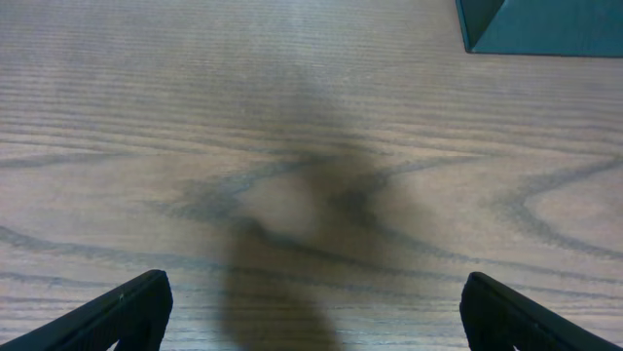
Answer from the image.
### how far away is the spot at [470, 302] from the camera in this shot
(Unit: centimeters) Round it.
Close to 9 cm.

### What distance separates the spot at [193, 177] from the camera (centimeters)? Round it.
It's about 21 cm away.

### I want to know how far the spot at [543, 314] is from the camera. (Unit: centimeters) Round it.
Maybe 7 cm.

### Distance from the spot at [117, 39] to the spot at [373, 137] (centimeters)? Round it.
It's about 22 cm.

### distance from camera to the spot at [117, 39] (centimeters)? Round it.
Depth: 25 cm.

